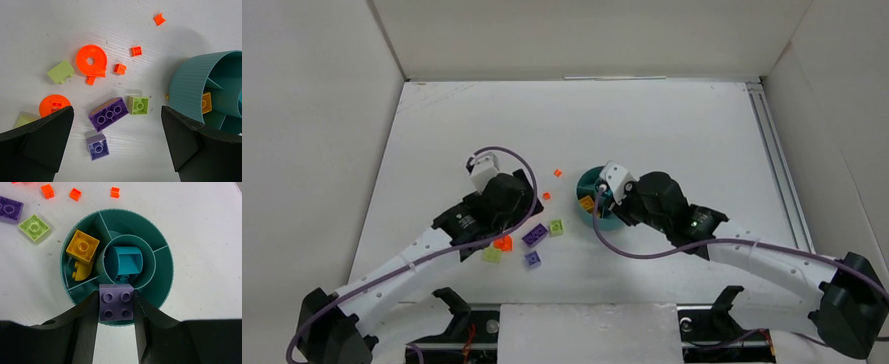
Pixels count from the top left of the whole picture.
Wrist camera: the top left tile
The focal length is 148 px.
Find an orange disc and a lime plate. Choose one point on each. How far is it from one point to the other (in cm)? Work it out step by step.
Orange disc: pixel (54, 106), depth ≈ 21.9 cm
Lime plate: pixel (60, 72), depth ≈ 20.0 cm
Offset across the image ≈ 5.1 cm
Depth offset = 21.9 − 20.0 = 1.9 cm
Straight-line distance = √(offset across the image² + depth offset²) = √(5.1² + 1.9²) = 5.4 cm
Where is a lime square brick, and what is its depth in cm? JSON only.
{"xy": [138, 105], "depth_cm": 27.2}
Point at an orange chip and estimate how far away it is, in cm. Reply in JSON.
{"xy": [120, 68], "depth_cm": 24.8}
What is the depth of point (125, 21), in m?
0.26
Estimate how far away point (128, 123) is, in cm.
28.4
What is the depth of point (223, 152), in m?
0.06
